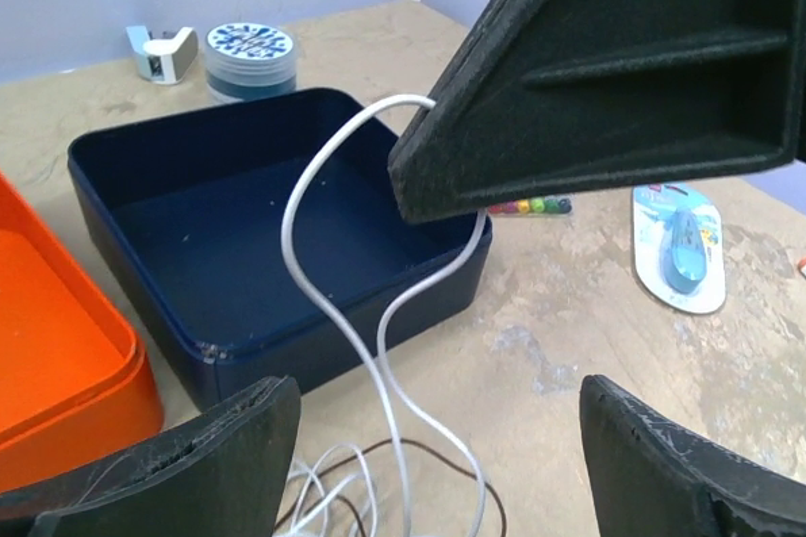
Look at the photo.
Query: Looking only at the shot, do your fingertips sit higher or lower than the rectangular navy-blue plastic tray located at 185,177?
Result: lower
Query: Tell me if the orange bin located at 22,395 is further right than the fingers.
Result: no
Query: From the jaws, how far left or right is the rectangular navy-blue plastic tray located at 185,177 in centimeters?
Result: left: 18.1 centimeters
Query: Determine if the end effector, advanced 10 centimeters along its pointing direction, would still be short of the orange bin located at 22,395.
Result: no
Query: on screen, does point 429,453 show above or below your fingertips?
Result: below
